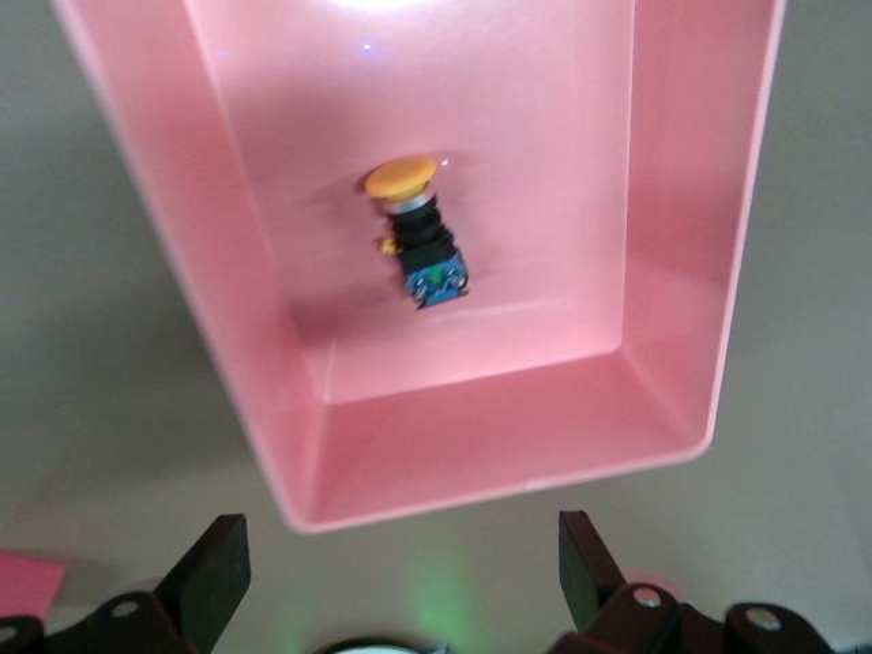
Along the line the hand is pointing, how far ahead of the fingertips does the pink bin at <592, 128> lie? 5.7in
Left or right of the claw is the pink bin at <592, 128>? right
